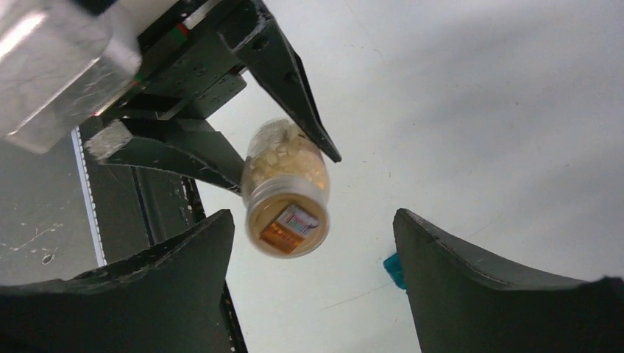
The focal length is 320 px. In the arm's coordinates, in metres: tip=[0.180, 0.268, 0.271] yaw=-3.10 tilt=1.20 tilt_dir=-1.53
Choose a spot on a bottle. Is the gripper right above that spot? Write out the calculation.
Bottle: pixel (285, 190)
Where the gripper would land: (313, 214)
Error right in the picture: about -0.013 m
Error up in the picture: about 0.009 m
Picture right, in the arm's axes = (cos(yaw), sin(yaw)) = (cos(-3.10), sin(-3.10)) = (-0.999, -0.042)
Picture up, in the arm's axes = (-sin(yaw), cos(yaw)) = (0.042, -0.999)
Move = error right * picture right + error up * picture up = -0.013 * (-0.999, -0.042) + 0.009 * (0.042, -0.999) = (0.013, -0.008) m
Goal = tip + move = (0.180, 0.268) + (0.013, -0.008) = (0.193, 0.260) m
Distance to move = sqrt(0.013^2 + (-0.008)^2) = 0.015 m
Lined up (within 0.02 m)? 0.015 < 0.02, so yes
